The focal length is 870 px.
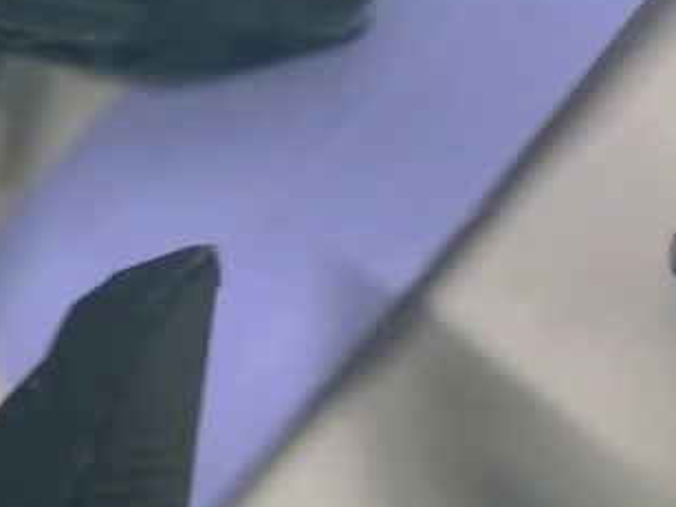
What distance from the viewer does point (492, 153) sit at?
0.127m

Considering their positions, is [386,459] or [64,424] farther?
[386,459]

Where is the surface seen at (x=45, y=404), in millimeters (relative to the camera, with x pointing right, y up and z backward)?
(-22, -11, -68)

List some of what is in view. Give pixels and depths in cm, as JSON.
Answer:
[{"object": "sheet", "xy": [399, 91], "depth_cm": 13.9}]

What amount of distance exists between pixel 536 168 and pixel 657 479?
45mm

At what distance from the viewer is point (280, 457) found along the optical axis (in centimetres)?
13.9

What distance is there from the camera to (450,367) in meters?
0.127

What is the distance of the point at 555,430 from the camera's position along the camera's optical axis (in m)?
0.117

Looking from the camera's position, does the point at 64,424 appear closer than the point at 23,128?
Yes

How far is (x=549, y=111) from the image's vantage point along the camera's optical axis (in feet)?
0.404

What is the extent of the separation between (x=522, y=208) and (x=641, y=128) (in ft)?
0.066

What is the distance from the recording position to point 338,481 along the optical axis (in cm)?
13.4

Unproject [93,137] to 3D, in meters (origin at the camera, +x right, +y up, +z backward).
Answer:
(-0.052, 0.025, -0.184)

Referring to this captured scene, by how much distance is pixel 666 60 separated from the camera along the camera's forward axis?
11.7 cm

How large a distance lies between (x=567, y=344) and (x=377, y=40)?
0.061 metres

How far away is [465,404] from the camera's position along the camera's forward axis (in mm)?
125

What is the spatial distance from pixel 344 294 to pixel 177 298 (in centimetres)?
5.8

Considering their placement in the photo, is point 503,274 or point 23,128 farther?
point 23,128
